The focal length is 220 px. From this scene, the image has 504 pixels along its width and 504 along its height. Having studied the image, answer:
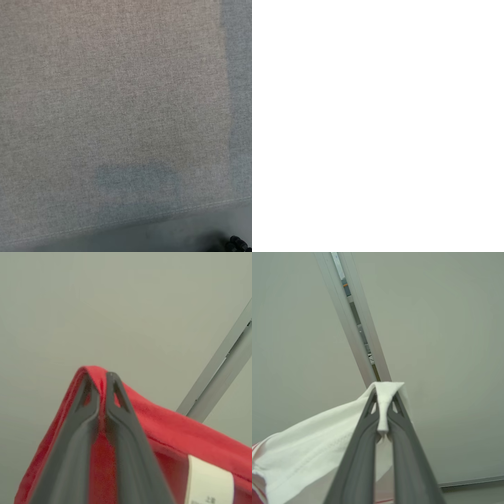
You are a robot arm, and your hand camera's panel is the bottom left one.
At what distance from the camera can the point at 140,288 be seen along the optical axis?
440 mm

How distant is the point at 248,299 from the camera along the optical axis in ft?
1.615

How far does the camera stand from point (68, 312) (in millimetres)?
429

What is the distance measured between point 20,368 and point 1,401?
0.094m

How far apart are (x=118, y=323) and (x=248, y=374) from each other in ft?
1.091

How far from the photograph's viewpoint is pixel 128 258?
41.5cm

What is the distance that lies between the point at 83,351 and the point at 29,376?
0.131m

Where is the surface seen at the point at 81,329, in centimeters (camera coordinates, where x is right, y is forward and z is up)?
(-9.1, 44.7, 10.1)

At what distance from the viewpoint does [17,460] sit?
53.6 centimetres

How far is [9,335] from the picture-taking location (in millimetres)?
421

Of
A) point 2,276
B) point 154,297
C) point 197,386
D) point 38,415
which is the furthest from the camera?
point 197,386

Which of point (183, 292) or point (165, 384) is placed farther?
point (165, 384)

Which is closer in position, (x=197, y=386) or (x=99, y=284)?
(x=99, y=284)

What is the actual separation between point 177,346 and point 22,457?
0.460m

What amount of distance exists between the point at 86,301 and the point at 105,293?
0.132 ft

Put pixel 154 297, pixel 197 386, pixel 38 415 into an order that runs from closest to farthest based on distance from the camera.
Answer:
pixel 154 297 → pixel 38 415 → pixel 197 386

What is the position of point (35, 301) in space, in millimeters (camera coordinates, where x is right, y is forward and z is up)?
(-176, 408, 149)

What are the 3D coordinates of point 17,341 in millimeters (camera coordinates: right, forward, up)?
(-223, 429, 75)

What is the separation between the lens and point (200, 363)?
1.728 ft

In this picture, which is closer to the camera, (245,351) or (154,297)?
(154,297)

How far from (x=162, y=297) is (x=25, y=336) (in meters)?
0.289

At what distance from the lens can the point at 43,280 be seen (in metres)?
0.397

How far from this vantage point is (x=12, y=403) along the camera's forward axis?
0.477 meters
